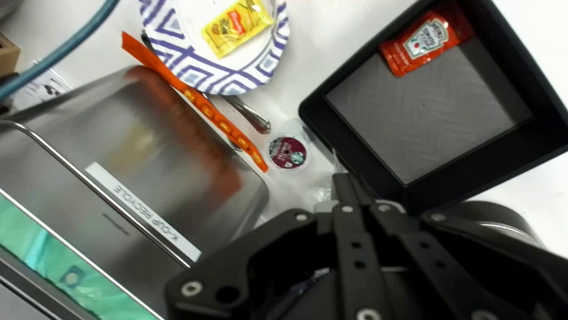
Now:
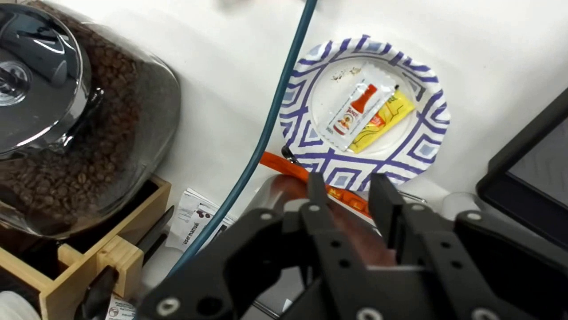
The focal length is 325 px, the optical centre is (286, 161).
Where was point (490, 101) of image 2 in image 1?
[332, 36]
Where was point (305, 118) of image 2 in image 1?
[168, 4]
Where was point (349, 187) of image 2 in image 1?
[198, 87]
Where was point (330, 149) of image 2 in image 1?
[190, 47]
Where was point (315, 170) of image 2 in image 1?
[168, 60]
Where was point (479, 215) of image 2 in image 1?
on the gripper
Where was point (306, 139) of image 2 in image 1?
[165, 27]
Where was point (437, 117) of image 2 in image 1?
[279, 31]
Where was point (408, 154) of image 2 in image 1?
[256, 66]
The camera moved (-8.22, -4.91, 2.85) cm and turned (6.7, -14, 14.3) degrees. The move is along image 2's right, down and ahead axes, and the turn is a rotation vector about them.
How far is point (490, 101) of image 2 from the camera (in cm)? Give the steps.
Match in image 1: (332, 36)
Lens distortion: small
Without the rotation = (332, 36) rotated by (-6.7, 14, -14.3) degrees = (384, 55)
Disparity in x = 384 - 490 = -106 px
Pixels from centre = 384 - 286 = 98 px
Depth = (focal length * move right - pixels from centre * move ahead) / disparity = (325 * (-8.22) - 98 * 2.85) / (-106) = (-2671.5 - 279.3) / (-106) = -2950.8 / (-106) = 27.8 cm
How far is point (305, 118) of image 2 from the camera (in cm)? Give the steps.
Match in image 1: (168, 4)
Lens distortion: small
Without the rotation = (168, 4) rotated by (-6.7, 14, -14.3) degrees = (228, 77)
Disparity in x = 228 - 305 = -77 px
Pixels from centre = 228 - 286 = -58 px
Depth = (focal length * move right - pixels from centre * move ahead) / disparity = (325 * (-8.22) - (-58) * 2.85) / (-77) = (-2671.5 - (-165.3)) / (-77) = -2506.2 / (-77) = 32.5 cm
